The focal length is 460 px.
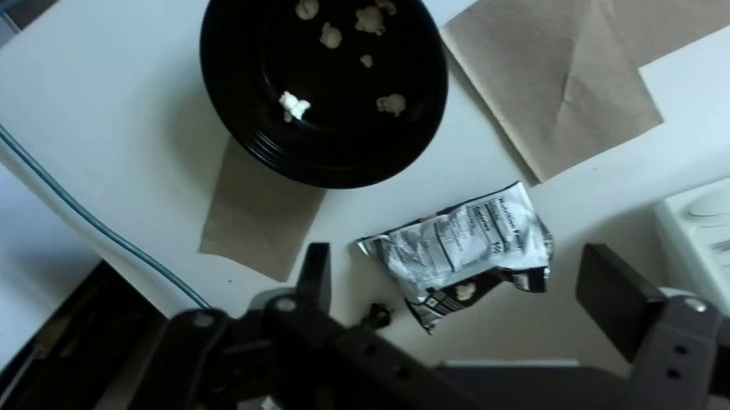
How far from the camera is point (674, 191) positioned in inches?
15.71

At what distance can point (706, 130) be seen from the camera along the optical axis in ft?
1.196

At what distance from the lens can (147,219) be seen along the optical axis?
53.4 centimetres

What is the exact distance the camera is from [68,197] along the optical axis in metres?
0.523

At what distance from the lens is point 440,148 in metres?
0.413

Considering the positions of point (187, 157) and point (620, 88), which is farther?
point (187, 157)

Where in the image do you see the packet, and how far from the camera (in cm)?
[465, 241], 41.7 cm

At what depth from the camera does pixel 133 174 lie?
496 mm

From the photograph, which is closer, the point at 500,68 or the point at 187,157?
the point at 500,68

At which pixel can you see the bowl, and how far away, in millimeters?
[333,81], 389 millimeters

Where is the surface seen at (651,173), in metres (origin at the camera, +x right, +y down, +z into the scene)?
(0.244, -0.027, 0.394)

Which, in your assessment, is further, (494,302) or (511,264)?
(494,302)

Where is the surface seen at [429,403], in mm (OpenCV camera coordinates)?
(11, 32, 74)

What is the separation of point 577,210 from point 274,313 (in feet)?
1.265

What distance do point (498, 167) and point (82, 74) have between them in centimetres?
39.2

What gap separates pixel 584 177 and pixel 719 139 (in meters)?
0.101

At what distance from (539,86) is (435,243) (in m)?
0.162

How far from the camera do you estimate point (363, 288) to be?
53.8 centimetres

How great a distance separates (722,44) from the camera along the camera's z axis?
327 mm
